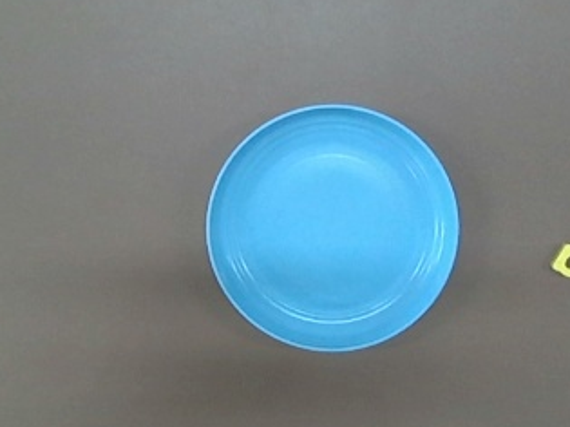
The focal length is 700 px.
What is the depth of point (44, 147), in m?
0.568
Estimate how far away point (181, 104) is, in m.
0.559
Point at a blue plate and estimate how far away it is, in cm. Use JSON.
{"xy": [332, 223], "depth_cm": 56.8}
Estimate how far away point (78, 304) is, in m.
0.593
